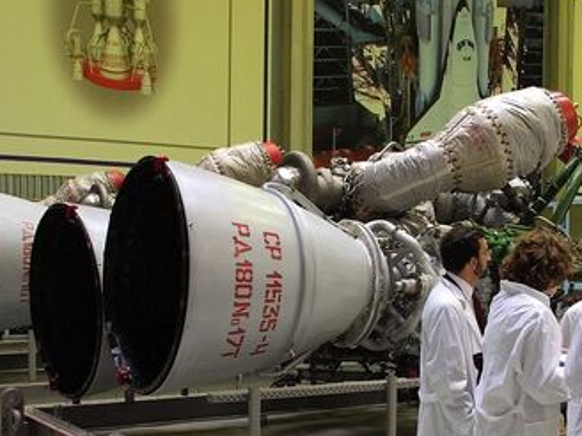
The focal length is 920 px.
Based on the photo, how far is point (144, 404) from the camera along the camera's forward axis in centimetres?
600

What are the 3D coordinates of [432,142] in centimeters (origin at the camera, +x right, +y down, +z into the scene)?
(90, -48, 589)

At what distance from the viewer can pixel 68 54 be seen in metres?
14.0

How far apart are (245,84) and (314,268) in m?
11.4

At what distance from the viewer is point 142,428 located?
600cm

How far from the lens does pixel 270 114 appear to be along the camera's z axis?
1582cm

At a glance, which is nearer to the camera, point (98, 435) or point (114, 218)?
point (114, 218)

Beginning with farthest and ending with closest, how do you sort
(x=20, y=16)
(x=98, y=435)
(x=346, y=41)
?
(x=346, y=41) → (x=20, y=16) → (x=98, y=435)

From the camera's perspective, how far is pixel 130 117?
47.8 ft

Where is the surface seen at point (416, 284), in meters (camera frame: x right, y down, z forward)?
(0.71, 0.38, 5.20)

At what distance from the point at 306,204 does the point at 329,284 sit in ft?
1.91

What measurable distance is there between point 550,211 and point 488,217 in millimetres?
712

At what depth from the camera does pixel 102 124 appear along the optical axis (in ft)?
46.9

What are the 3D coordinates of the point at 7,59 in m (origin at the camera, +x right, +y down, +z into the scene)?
(-4.06, -2.28, 13.53)

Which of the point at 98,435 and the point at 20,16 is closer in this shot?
the point at 98,435

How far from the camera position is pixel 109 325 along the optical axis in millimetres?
4464

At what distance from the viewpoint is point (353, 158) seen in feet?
53.6

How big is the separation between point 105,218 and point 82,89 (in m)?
9.23

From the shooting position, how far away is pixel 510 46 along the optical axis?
18.8m

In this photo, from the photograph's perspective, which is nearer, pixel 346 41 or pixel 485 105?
pixel 485 105

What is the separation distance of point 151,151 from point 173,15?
2.22 m

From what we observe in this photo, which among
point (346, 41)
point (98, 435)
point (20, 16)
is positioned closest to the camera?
point (98, 435)

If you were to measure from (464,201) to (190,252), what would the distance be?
328 centimetres
